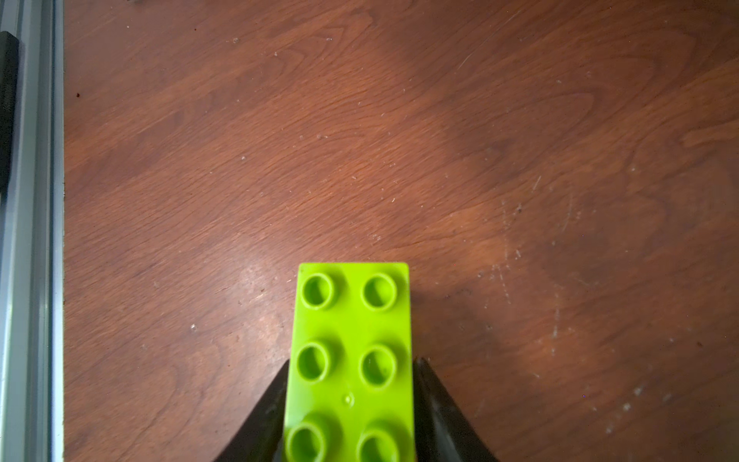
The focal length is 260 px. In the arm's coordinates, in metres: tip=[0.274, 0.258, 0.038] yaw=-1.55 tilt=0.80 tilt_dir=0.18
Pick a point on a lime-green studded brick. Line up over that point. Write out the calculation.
Lime-green studded brick: at (350, 380)
Spot straight below the gripper: (358, 374)
Error right in the picture ≈ 0.003 m
Error up in the picture ≈ 0.003 m
Picture right, in the arm's axes = (cos(yaw), sin(yaw)) = (cos(-1.55), sin(-1.55)) = (0.021, -1.000)
Picture up, in the arm's axes = (-sin(yaw), cos(yaw)) = (1.000, 0.021)
Move = error right · picture right + error up · picture up = 0.003 · (0.021, -1.000) + 0.003 · (1.000, 0.021) = (0.003, -0.003) m
New position = tip + move = (0.274, 0.258) + (0.003, -0.003) = (0.277, 0.255) m
Length of the move = √(0.003² + (-0.003)²) = 0.004 m
Lined up before moving (within 0.02 m)? 0.004 < 0.02, so yes
